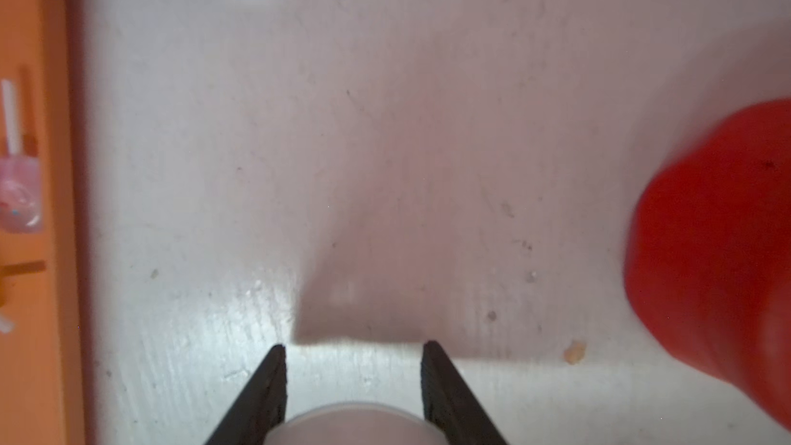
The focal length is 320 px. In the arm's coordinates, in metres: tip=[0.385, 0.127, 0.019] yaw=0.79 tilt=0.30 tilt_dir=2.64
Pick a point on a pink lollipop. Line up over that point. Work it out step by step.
Pink lollipop: pixel (9, 174)
Where the gripper would land: (361, 348)
Offset right in the picture ≈ -0.102 m
Offset up in the picture ≈ 0.050 m
Picture right, in the arm's axes = (cos(yaw), sin(yaw)) = (cos(0.79), sin(0.79)) = (0.704, 0.710)
Picture up, in the arm's axes = (-sin(yaw), cos(yaw)) = (-0.710, 0.704)
Move = offset right * picture right + offset up * picture up = -0.102 * (0.704, 0.710) + 0.050 * (-0.710, 0.704) = (-0.107, -0.037) m
Target = tip + move = (0.385, 0.127) + (-0.107, -0.037) = (0.278, 0.090) m
Length of the move = sqrt((-0.107)^2 + (-0.037)^2) = 0.113 m
Lined up already (within 0.02 m)? 0.113 >= 0.02, so no
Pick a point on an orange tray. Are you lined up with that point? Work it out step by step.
Orange tray: pixel (0, 390)
Where the gripper would land: (361, 348)
Offset right in the picture ≈ -0.126 m
Offset up in the picture ≈ -0.023 m
Picture right, in the arm's axes = (cos(yaw), sin(yaw)) = (cos(0.79), sin(0.79)) = (0.704, 0.710)
Picture up, in the arm's axes = (-sin(yaw), cos(yaw)) = (-0.710, 0.704)
Move = offset right * picture right + offset up * picture up = -0.126 * (0.704, 0.710) + (-0.023) * (-0.710, 0.704) = (-0.072, -0.106) m
Target = tip + move = (0.385, 0.127) + (-0.072, -0.106) = (0.313, 0.021) m
Length of the move = sqrt((-0.072)^2 + (-0.106)^2) = 0.128 m
Lined up (within 0.02 m)? 0.128 >= 0.02, so no
